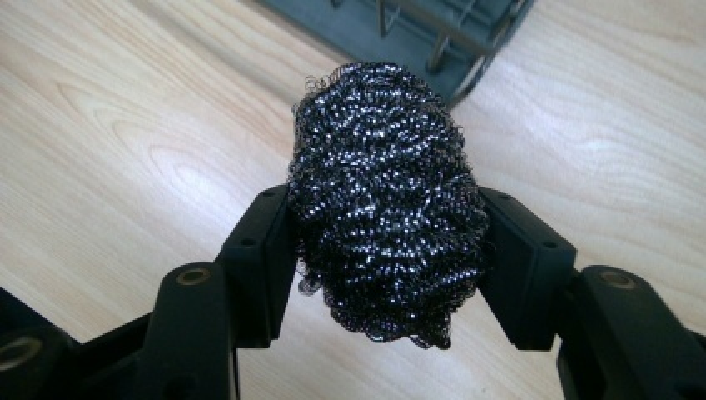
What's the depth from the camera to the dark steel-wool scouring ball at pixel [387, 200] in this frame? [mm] It's roughly 68 mm from the lens.
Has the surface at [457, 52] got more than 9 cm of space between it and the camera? yes
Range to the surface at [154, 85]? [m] 0.231 m from the camera.
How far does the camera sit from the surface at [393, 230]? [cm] 6.8 cm.
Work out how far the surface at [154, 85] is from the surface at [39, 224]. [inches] Estimated: 4.9 in.
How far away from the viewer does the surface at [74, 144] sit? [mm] Roughly 238 mm from the viewpoint.
